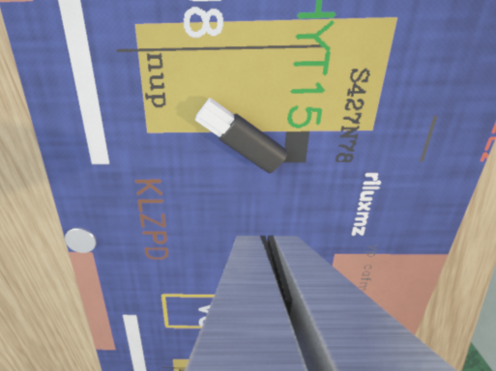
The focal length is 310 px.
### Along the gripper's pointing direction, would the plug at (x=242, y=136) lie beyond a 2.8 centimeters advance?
yes

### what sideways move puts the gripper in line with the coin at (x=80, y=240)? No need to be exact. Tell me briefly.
10 centimeters left, approximately.

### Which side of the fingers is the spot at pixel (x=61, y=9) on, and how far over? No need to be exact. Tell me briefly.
8 centimeters left or so.

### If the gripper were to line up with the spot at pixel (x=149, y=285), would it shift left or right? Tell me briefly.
Easy: left.

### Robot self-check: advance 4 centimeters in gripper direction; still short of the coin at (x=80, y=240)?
yes

